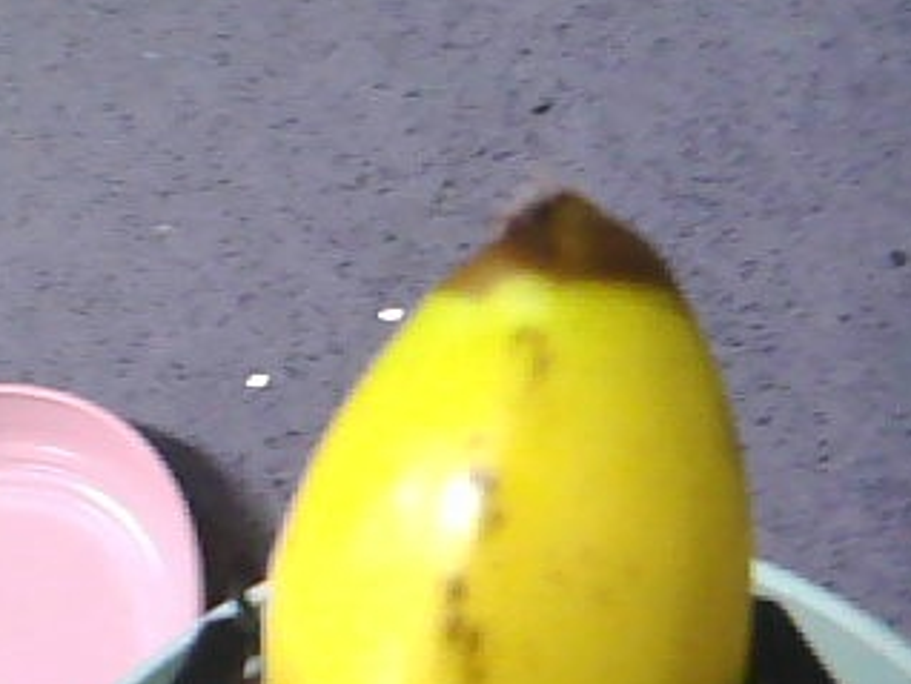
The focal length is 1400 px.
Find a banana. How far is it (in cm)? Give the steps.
Location: (511, 608)
Opposite edges: (268, 614), (749, 631)
Size in the image = sqrt((749 - 268)**2 + (631 - 614)**2) = 481 px
True size ~ 3.2 cm
Depth = focal length * true size / size in the image = 1400 * 3.2 / 481 = 9.3 cm
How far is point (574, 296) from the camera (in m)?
0.095
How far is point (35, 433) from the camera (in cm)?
40.0
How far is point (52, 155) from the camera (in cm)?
51.4
